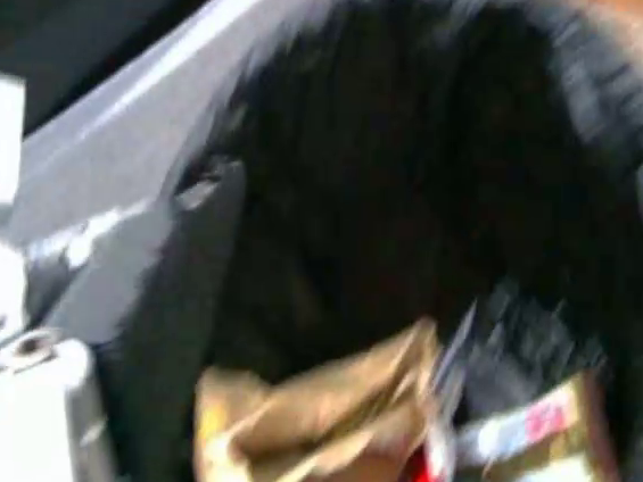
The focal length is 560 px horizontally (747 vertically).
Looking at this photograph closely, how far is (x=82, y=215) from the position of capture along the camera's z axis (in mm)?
687

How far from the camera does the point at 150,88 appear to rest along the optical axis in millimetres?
687

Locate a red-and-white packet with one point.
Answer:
(521, 435)

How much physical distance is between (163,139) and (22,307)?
0.488m

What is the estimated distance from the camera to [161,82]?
2.264 ft

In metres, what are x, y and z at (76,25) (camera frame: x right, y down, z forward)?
(-0.268, -0.181, 0.647)

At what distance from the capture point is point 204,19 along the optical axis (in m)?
0.717

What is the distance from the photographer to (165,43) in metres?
0.704

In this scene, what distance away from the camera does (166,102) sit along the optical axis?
0.699m

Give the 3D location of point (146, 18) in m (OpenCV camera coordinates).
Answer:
(-0.206, -0.201, 0.686)

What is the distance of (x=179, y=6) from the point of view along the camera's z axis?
70.3 cm

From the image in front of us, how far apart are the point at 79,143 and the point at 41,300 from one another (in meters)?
0.455

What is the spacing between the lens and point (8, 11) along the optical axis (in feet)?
1.969
